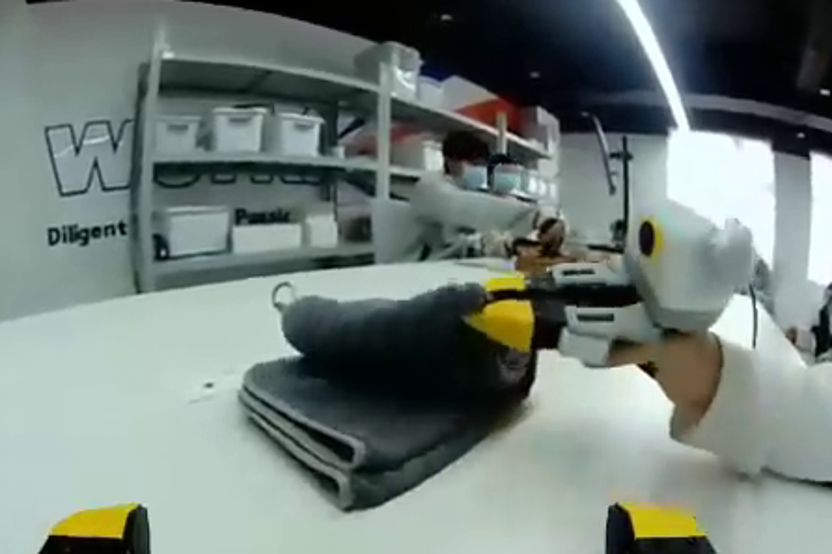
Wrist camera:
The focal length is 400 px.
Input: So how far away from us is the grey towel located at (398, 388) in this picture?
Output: The grey towel located at (398, 388) sits about 29.5 centimeters away.
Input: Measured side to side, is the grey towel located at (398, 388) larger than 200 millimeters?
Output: No.
